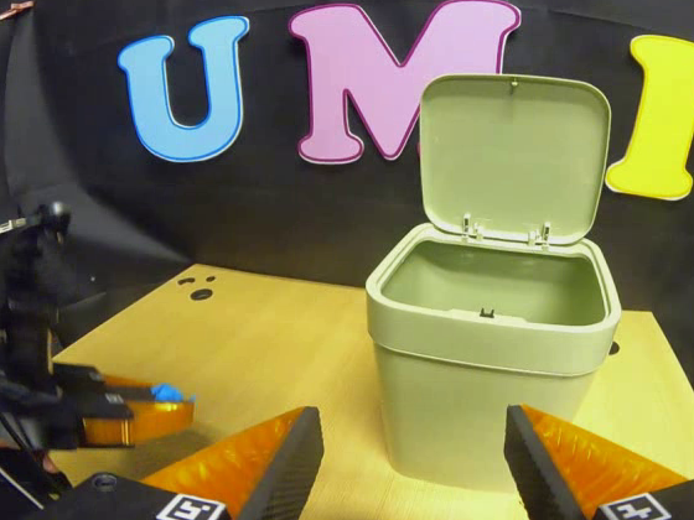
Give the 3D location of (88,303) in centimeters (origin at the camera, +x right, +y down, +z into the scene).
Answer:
(-64.8, 12.5, 82.1)

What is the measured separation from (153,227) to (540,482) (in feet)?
3.23

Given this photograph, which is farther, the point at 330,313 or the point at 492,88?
the point at 330,313

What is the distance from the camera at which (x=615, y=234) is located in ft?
1.79

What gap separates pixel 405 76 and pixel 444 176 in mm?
230

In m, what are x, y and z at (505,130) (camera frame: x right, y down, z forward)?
(0.151, -0.145, 0.346)

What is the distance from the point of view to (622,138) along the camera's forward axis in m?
0.45

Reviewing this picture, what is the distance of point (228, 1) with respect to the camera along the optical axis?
0.52m

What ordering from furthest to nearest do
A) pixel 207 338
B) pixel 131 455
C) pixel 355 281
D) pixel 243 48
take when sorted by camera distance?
1. pixel 355 281
2. pixel 207 338
3. pixel 243 48
4. pixel 131 455

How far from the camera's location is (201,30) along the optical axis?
551 millimetres

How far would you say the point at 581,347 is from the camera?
0.725ft

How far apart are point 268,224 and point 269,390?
37.4cm

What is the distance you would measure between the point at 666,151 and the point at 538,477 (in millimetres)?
597

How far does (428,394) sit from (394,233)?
0.43 meters

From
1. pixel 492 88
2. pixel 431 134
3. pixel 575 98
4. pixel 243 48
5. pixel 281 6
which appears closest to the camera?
pixel 575 98

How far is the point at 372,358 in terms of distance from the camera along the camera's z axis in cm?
62.6

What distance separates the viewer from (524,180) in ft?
1.20

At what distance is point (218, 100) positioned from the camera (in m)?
0.62

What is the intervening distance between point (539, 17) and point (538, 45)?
4.8 cm

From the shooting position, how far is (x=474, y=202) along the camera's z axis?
0.40 meters

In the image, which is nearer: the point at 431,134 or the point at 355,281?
the point at 431,134

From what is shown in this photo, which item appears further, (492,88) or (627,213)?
(627,213)

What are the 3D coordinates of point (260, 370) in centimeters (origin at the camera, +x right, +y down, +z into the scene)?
(-14.6, 20.5, 61.9)
